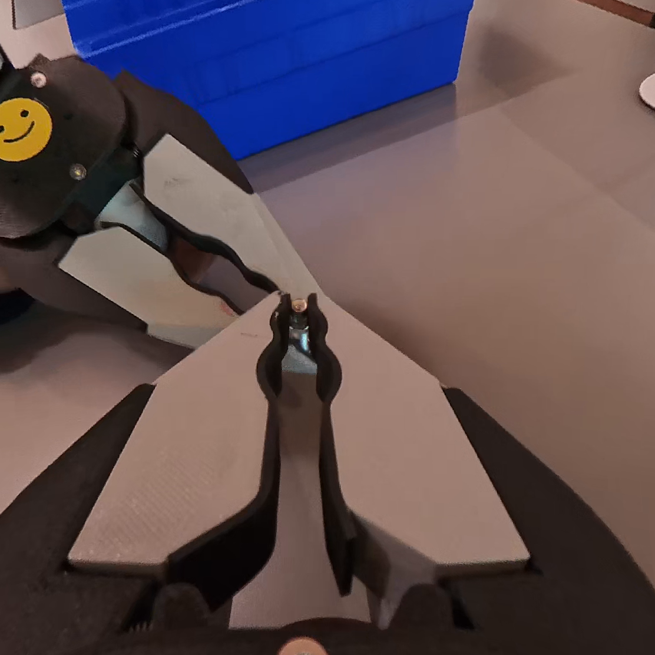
Prompt: Depth reading at pixel column 255, row 118? Use inches. Answer in JSON.
Response: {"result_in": 13.7}

Prompt: how far away is pixel column 251, row 208 from pixel column 174, row 406
Use inches. Answer in JSON.
Response: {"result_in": 4.0}

Prompt: Report the point-to-point distance between pixel column 599, row 111 and pixel column 202, row 199. Use inches. Answer in JSON.
Response: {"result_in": 12.2}

Prompt: Which one is less deep in the scene, pixel column 202, row 199 or pixel column 599, row 111? Answer in JSON.
Response: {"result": "pixel column 202, row 199"}

Prompt: Nearer to camera: pixel column 251, row 208, or pixel column 174, row 406? Answer in JSON.
Response: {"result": "pixel column 174, row 406"}

Prompt: Given 2 inches, is pixel column 536, row 492 nearer the camera than that? Answer in JSON.
Response: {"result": false}

Prompt: how far away is pixel column 209, row 389 from the camera in this shot
Use inches. Answer in JSON.
Response: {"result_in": 3.7}

Prompt: Let me check the distance from pixel column 209, row 389 to pixel column 255, row 118. Use inches. Answer in JSON.
Response: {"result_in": 12.0}

